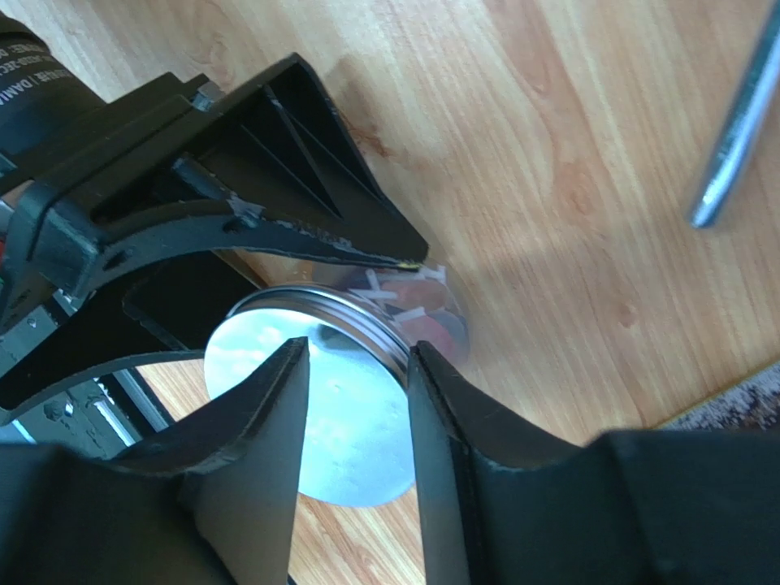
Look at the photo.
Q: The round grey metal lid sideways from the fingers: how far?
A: right: 0.1 centimetres
